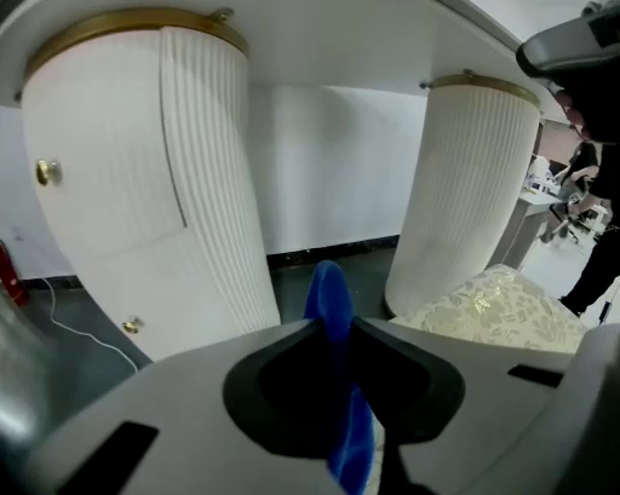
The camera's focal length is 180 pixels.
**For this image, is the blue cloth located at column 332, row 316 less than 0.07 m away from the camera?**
no

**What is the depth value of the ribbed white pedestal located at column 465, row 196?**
0.294 m

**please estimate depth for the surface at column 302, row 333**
0.089 m

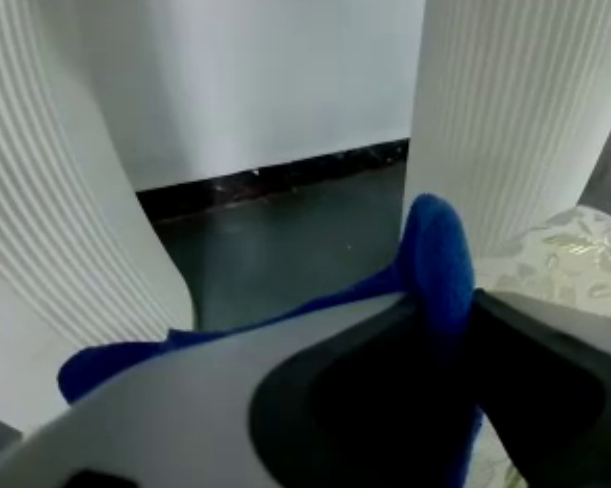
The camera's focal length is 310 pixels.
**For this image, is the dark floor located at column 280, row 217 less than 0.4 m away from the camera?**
no

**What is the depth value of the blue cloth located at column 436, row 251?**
0.102 m

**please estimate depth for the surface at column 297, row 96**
0.673 m

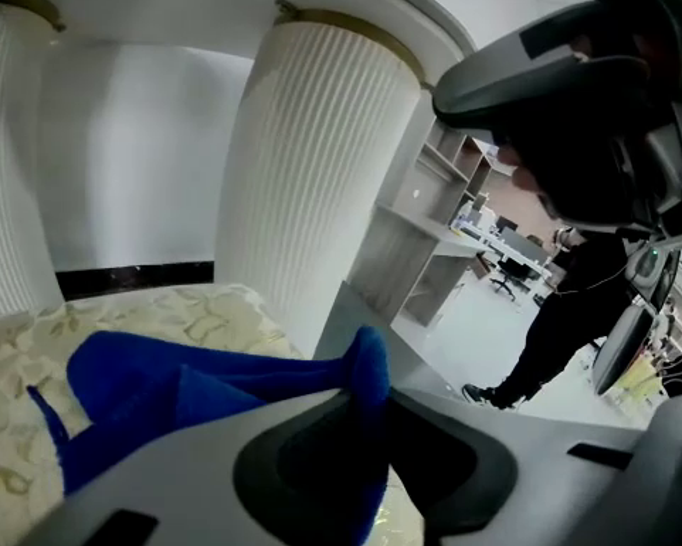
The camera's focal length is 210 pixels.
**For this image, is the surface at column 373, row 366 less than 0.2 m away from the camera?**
yes

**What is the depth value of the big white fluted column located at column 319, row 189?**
0.296 m

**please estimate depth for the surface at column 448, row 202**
1.286 m

